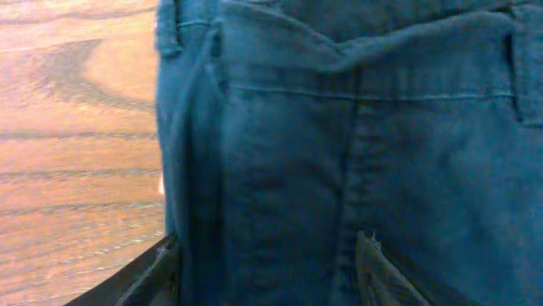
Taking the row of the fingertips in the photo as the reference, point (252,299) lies below it.
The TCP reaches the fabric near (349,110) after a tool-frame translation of 2.7 centimeters to the right, 4.5 centimeters up and 1.9 centimeters forward.
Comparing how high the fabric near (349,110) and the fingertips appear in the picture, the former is higher.
